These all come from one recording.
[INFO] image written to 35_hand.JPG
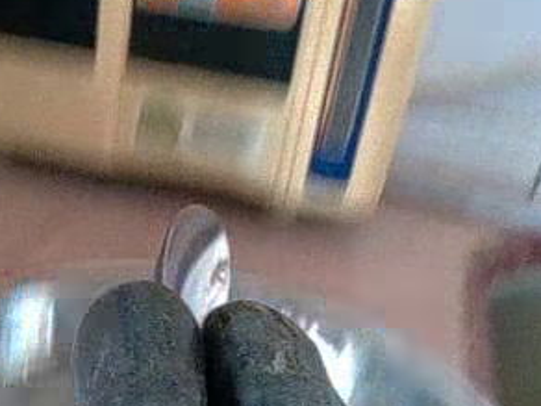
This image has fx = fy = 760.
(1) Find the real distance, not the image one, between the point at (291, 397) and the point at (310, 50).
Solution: 26.2 centimeters.
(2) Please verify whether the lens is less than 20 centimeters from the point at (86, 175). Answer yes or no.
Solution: No.
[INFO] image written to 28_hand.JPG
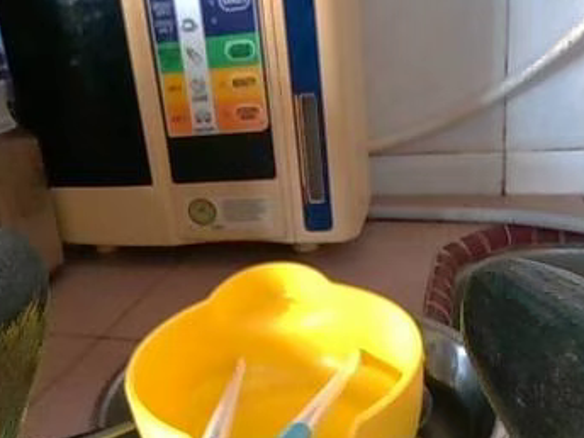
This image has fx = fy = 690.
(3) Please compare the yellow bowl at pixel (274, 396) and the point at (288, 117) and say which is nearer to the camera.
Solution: The yellow bowl at pixel (274, 396).
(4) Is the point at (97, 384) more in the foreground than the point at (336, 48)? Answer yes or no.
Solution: Yes.
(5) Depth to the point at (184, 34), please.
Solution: 42.3 centimeters.
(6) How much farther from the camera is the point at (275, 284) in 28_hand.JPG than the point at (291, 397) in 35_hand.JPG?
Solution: 24.2 centimeters.
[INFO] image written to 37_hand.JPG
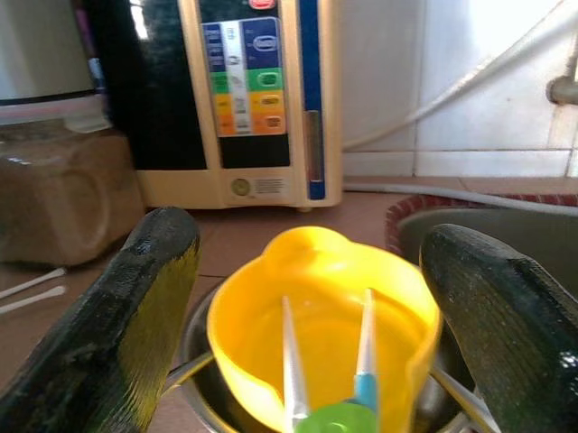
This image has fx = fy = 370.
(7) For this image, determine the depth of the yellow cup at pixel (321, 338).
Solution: 21.2 centimeters.
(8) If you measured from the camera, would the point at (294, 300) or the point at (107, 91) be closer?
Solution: The point at (294, 300).
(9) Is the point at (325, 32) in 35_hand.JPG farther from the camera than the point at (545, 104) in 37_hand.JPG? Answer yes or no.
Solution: No.
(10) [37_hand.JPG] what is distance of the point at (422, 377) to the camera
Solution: 15.3 centimeters.
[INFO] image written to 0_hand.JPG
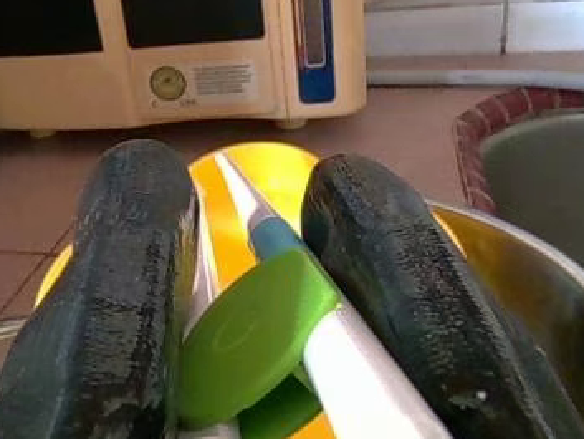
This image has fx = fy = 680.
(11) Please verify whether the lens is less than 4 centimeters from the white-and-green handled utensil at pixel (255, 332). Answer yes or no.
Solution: No.
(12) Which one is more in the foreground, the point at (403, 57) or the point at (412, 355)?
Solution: The point at (412, 355).
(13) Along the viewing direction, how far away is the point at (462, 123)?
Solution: 39.2 centimeters.
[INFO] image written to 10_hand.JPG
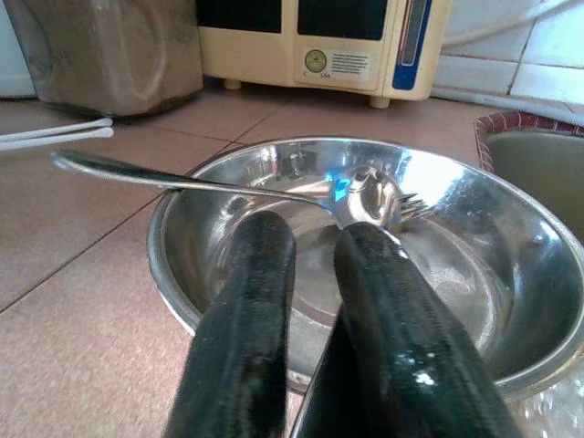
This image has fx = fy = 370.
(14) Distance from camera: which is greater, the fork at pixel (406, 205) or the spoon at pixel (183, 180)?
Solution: The fork.
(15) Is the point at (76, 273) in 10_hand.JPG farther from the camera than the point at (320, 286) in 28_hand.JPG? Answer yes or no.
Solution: No.
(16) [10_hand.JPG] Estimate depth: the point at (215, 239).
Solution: 17.7 centimeters.
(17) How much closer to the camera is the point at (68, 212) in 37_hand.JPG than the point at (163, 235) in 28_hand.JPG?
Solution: 16.8 centimeters.
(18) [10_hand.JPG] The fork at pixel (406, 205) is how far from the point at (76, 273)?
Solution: 16.5 centimeters.
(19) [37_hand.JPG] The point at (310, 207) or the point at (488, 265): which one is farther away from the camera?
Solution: The point at (310, 207).
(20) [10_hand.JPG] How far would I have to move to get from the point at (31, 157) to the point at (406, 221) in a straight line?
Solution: 25.0 centimeters.
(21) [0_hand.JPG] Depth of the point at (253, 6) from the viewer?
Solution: 32.1 centimeters.
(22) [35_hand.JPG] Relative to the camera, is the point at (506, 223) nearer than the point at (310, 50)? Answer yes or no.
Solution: No.
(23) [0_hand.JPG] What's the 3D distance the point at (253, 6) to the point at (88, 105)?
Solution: 10.8 centimeters.
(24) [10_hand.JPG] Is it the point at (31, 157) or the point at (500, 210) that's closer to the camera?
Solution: The point at (500, 210).
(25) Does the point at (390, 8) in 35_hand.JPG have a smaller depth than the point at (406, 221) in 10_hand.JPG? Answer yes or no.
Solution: No.
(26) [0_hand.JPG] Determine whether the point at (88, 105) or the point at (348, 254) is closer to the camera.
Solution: The point at (348, 254).
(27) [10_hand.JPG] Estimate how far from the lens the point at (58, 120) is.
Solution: 30.5 centimeters.
